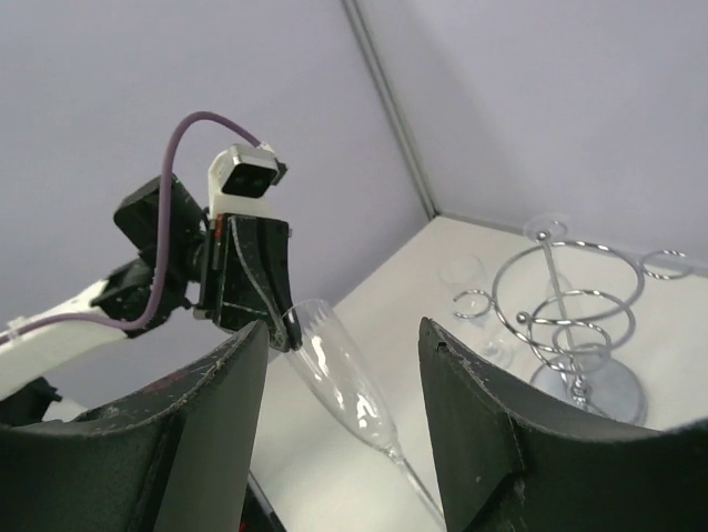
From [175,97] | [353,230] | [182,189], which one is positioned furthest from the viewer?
[353,230]

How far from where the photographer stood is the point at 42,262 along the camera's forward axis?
0.716m

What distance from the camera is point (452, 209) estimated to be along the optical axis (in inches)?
43.86

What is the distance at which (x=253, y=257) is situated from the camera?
36.3 centimetres

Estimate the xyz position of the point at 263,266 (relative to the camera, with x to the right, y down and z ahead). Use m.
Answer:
(-0.077, 0.000, 0.369)

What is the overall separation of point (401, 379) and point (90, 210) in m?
0.609

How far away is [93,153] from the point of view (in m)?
0.720

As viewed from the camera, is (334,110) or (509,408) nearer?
(509,408)

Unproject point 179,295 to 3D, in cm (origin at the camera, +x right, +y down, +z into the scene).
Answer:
(-17.5, 3.0, 43.4)

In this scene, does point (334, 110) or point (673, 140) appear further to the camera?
point (334, 110)

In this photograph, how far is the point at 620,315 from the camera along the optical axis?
67.3 centimetres

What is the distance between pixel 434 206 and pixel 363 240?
22.6 cm

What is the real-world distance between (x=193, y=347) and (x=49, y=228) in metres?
0.346

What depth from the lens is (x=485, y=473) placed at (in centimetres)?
7.7

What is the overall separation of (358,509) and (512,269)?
1.698 ft

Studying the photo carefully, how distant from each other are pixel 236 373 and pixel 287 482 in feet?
2.214

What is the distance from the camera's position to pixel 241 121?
84.4 centimetres

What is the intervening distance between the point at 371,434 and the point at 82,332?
0.336 meters

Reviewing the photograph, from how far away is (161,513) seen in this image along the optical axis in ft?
0.217

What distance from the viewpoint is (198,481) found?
7.9 centimetres

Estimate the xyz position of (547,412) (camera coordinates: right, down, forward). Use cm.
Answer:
(3.4, 2.5, 7.5)

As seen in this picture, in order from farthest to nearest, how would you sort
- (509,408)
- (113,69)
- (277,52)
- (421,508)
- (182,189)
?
(277,52) > (113,69) > (421,508) > (182,189) > (509,408)

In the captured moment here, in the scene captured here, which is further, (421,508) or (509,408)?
(421,508)
